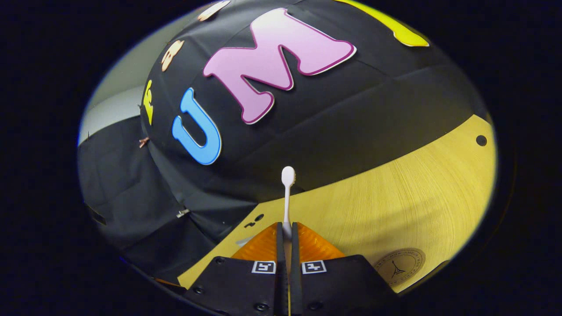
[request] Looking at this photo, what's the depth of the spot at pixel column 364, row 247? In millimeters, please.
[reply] About 167 millimeters.
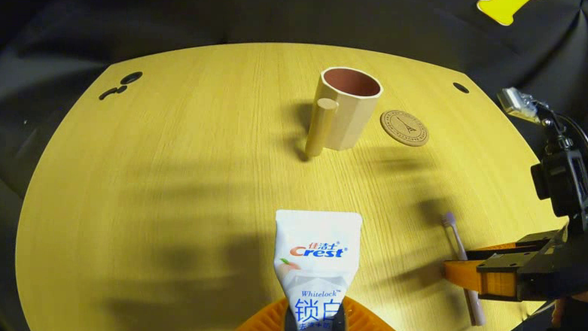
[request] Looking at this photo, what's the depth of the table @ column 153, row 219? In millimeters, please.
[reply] About 248 millimeters.
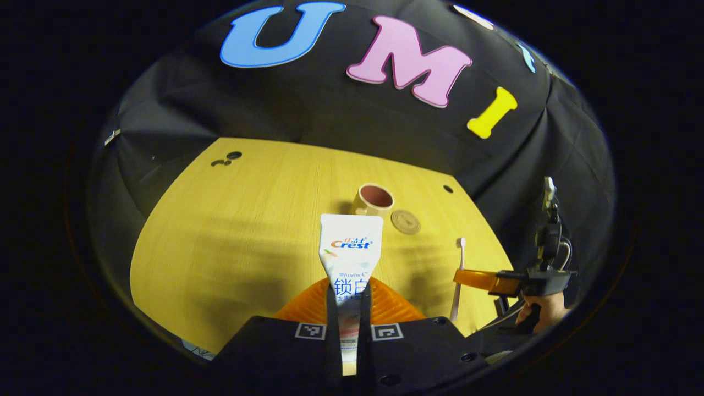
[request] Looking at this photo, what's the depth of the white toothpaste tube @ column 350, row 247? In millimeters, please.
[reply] About 131 millimeters.
